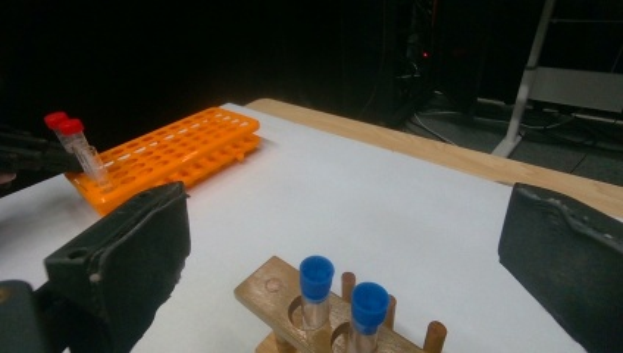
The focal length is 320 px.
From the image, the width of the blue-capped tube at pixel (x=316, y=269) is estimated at 1.3 centimeters.
